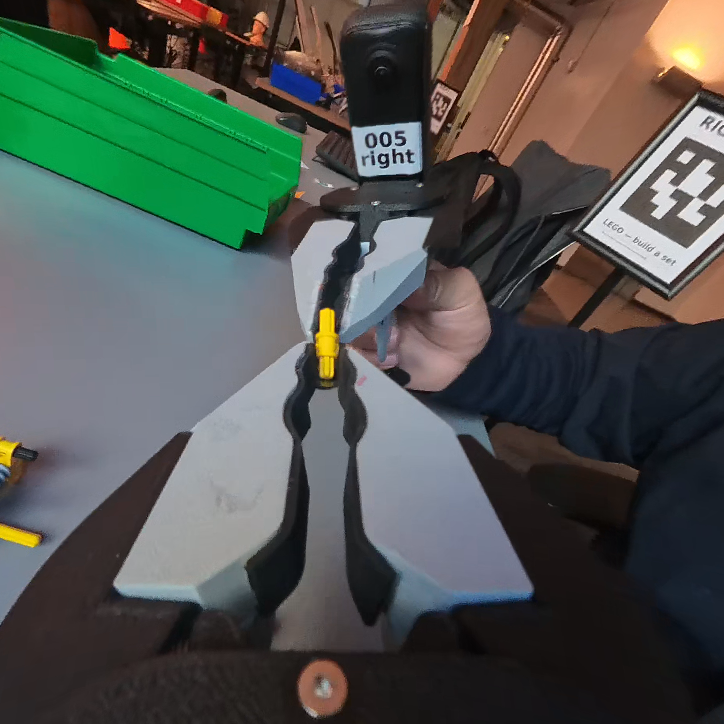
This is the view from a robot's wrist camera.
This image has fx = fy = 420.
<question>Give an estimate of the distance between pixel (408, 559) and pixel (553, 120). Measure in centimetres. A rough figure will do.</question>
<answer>617cm</answer>
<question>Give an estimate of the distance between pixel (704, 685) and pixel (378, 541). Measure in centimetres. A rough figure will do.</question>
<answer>29cm</answer>
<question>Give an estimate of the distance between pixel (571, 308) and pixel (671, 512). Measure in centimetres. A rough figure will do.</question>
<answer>444cm</answer>
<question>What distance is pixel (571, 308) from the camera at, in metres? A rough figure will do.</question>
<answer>4.33m</answer>
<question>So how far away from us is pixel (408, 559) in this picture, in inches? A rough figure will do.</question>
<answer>3in</answer>
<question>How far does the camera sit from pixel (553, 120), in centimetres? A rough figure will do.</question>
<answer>520cm</answer>
